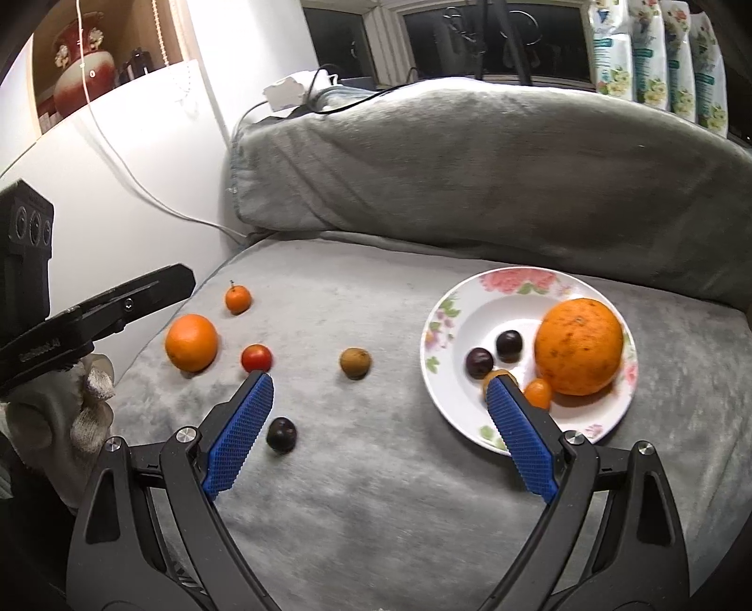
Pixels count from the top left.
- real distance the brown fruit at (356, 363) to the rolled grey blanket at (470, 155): 22.1 centimetres
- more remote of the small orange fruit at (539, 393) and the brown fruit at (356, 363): the brown fruit
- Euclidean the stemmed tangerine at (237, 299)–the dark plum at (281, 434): 21.5 centimetres
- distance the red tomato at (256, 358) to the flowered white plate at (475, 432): 21.0 centimetres
